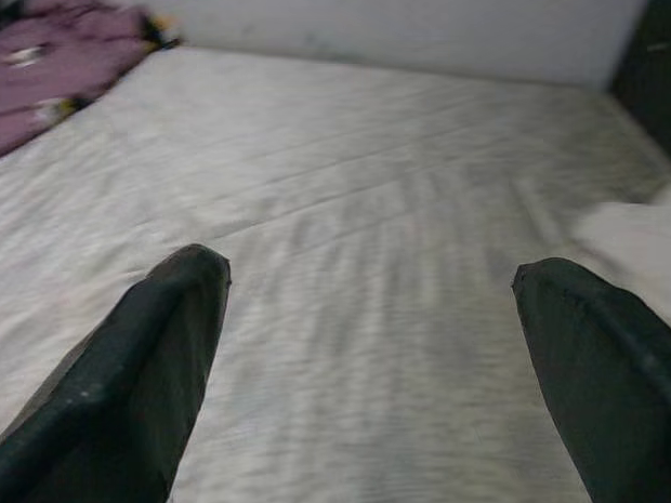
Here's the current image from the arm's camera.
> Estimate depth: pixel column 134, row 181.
Close to 0.782 m.
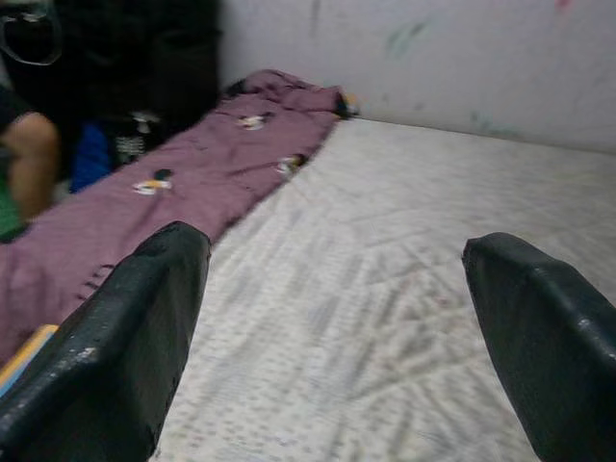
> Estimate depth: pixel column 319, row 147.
Close to 1.166 m.
